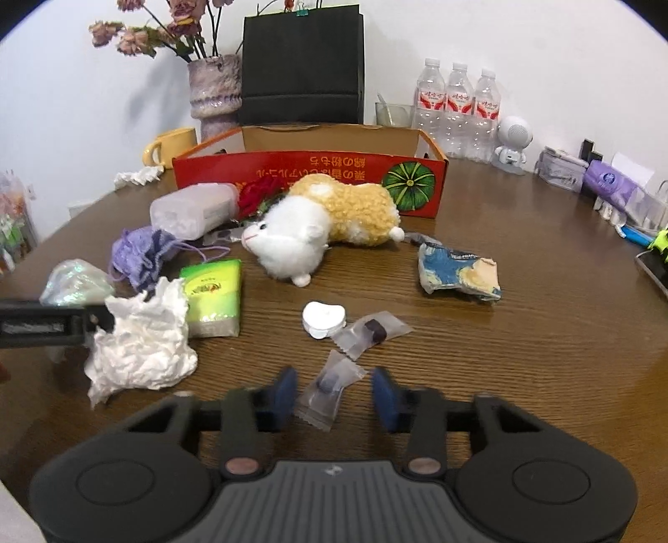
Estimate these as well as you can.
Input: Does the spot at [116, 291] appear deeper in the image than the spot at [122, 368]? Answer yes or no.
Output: yes
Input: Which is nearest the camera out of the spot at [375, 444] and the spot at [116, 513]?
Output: It looks like the spot at [116, 513] is nearer.
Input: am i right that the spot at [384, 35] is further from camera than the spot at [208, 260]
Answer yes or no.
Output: yes
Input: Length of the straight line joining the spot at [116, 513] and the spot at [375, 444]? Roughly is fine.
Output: Around 13 centimeters.
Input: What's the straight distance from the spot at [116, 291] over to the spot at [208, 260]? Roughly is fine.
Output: Somewhere around 10 centimeters.
